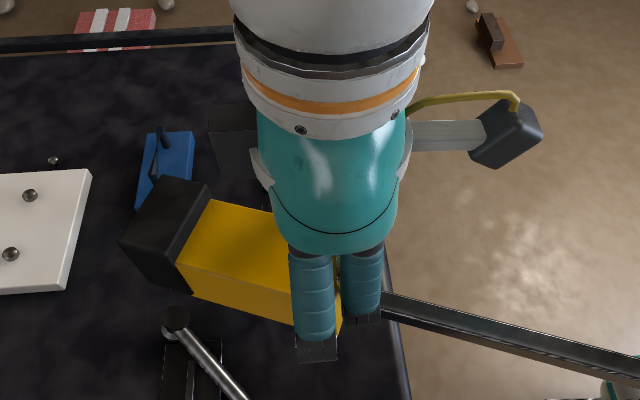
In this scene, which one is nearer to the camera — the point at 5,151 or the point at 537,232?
the point at 5,151

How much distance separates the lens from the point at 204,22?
206.7 centimetres

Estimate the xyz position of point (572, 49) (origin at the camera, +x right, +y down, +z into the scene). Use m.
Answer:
(1.075, -0.641, 1.945)

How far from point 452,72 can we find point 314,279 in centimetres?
185.5

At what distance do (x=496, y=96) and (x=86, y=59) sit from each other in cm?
73.6

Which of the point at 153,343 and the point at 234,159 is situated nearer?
the point at 234,159

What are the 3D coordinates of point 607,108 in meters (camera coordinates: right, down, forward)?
(1.105, -0.352, 1.755)

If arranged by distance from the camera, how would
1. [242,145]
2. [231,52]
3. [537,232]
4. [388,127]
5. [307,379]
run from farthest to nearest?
[537,232], [231,52], [307,379], [242,145], [388,127]

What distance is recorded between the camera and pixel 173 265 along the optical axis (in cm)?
28.0

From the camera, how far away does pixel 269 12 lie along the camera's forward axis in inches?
4.26

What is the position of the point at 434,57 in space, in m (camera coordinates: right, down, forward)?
(0.482, -0.600, 1.924)

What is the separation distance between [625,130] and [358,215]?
1.918 meters

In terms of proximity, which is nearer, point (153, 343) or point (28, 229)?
point (153, 343)

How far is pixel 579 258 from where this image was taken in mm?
1409

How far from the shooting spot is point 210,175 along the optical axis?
60.1 cm

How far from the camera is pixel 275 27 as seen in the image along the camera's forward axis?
0.109 metres

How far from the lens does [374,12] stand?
100mm

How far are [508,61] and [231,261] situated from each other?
6.178 ft

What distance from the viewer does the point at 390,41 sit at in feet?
0.378

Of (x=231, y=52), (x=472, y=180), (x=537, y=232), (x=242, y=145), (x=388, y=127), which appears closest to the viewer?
(x=388, y=127)

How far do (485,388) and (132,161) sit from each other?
41.73 inches

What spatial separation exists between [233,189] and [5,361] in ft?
0.993

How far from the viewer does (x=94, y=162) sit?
614 millimetres
